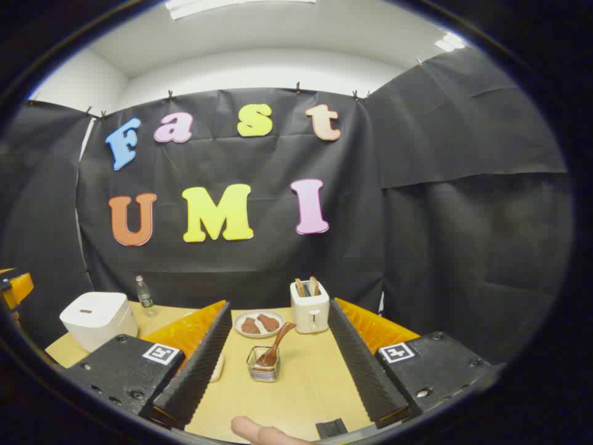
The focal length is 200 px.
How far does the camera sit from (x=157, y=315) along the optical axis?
654 millimetres

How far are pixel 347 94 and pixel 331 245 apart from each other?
3.929 ft

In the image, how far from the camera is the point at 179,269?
85.3 centimetres

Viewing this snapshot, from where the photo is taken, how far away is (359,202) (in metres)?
1.04

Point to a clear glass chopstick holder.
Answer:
(262, 366)

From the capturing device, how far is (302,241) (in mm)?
993

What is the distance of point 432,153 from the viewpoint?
2.305 ft

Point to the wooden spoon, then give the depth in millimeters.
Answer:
(277, 345), 435 millimeters

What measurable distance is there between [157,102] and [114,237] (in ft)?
3.15

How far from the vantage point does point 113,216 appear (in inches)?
28.04

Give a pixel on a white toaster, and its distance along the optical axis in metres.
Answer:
(310,307), 0.616 metres

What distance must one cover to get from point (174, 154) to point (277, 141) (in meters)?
0.57

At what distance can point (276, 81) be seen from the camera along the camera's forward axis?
3.385ft

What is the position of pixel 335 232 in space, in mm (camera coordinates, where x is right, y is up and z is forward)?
(203, -56, 1022)

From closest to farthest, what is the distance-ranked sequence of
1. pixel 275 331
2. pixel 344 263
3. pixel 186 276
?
pixel 275 331
pixel 186 276
pixel 344 263

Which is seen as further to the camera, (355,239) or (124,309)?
(355,239)

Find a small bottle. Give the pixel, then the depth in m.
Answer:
(145,292), 0.629 m

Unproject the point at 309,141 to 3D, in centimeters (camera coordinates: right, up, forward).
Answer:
(7.9, 51.1, 101.9)

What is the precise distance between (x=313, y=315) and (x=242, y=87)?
1.48 m

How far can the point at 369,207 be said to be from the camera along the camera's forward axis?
1.04 meters

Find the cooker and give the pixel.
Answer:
(98, 318)

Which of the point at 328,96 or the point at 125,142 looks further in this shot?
the point at 328,96
